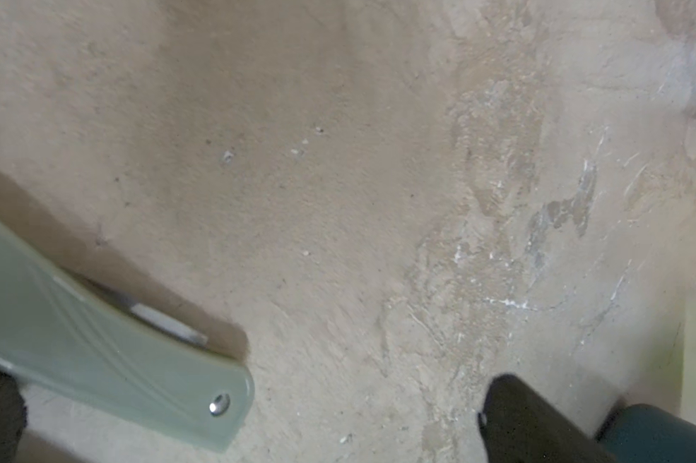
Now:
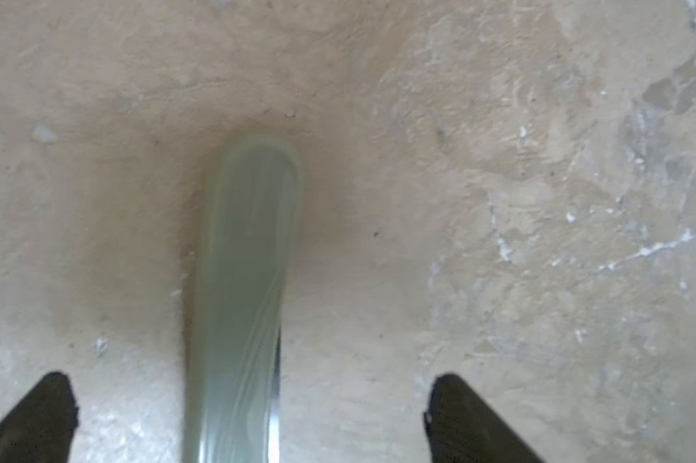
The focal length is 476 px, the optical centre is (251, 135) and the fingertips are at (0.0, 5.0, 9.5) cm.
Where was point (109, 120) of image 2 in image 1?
out of view
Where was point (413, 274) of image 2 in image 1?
[414, 238]
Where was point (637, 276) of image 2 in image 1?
[497, 315]
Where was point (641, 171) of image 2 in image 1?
[527, 250]
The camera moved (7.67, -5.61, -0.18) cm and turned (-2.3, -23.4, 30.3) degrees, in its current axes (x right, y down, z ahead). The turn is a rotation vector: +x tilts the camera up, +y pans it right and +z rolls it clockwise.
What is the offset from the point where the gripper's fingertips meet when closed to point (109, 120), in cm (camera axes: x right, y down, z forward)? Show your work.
Same point in image 1: out of view, so can't triangulate
Depth by eye: about 11.1 cm
Right of the camera = (x - centre x) * depth / focal length = (109 - 251) * 11.1 / 476 = -3.3 cm
Down from the camera = (y - centre y) * depth / focal length = (120 - 135) * 11.1 / 476 = -0.3 cm
Offset = (right, down, depth) - fingertips = (-3.3, -0.3, 11.1) - (0.0, 5.0, 9.5) = (-3.3, -5.3, 1.6) cm
Would the fingertips close on that exact spot? no
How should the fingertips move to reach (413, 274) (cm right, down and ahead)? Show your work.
Same point in image 1: (414, 238)
Lens distortion: small
Corrected for the turn = (414, 238) rotated by (2.3, 23.4, -30.3) degrees = (711, 61)
Shift in x = 711 - 413 = 298 px
Pixels from centre = 711 - 251 = 460 px
Depth = (focal length * move right - pixels from centre * move ahead) / shift = (476 * 7.67 - 460 * (-0.18)) / 298 = (3650.92 - (-82.8)) / 298 = 3733.72 / 298 = 12.5 cm
Right of the camera: about 4.3 cm
Down from the camera: about 3.4 cm
Offset = (right, down, depth) - fingertips = (4.3, 3.4, 12.5) - (0.0, 5.0, 9.5) = (4.3, -1.6, 3.0) cm
Would the fingertips close on that exact spot? no
